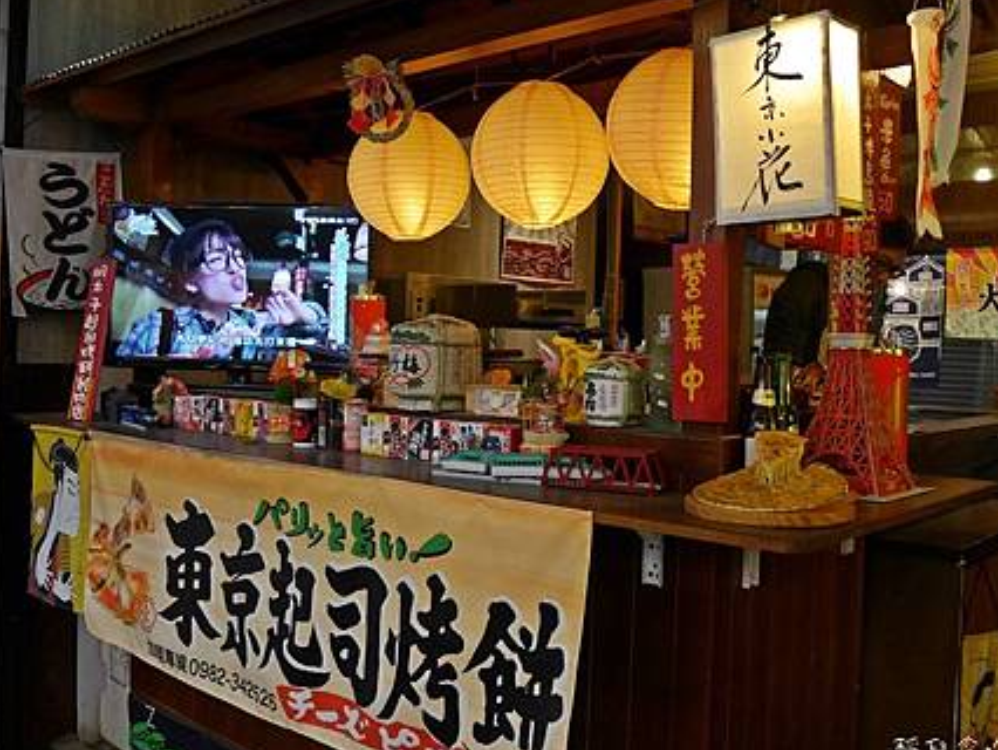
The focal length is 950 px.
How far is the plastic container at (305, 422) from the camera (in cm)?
323.0
